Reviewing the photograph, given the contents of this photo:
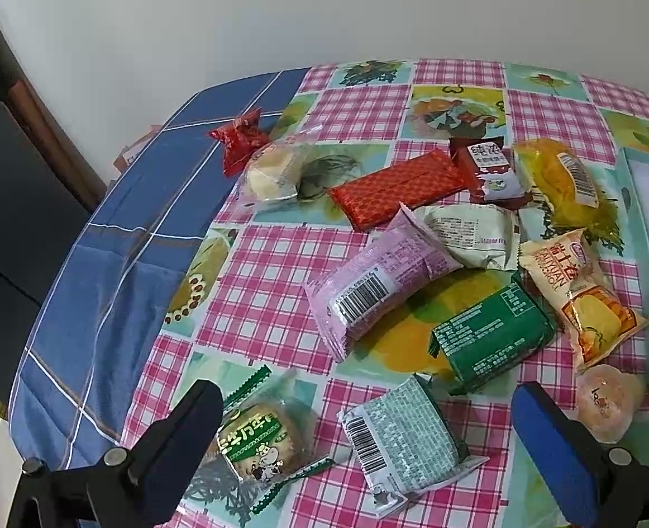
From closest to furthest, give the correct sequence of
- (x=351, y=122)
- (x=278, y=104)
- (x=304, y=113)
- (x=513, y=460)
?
(x=513, y=460) → (x=351, y=122) → (x=304, y=113) → (x=278, y=104)

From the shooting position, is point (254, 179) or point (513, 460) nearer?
point (513, 460)

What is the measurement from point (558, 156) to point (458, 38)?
0.30 metres

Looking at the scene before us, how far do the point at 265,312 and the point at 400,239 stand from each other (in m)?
0.12

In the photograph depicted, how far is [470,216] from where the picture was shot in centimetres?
23.8

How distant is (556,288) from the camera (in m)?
0.18

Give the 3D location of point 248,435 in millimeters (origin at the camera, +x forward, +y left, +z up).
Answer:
(188, 49, -103)

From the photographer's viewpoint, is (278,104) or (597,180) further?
(278,104)

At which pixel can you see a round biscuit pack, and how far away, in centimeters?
[255, 441], 18.5 centimeters

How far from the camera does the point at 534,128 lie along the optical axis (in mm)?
295

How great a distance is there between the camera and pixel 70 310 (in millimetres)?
346

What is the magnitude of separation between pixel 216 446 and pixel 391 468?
0.415 ft

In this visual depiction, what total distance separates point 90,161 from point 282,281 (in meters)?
1.26

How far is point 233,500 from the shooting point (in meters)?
0.18

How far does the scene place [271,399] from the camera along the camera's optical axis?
219 mm

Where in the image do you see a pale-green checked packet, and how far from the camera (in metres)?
(400, 438), 0.159 metres

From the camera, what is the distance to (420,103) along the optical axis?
1.185ft

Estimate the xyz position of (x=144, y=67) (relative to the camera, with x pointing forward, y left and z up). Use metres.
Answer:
(0.647, 0.447, 0.472)

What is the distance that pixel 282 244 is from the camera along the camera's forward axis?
11.68 inches
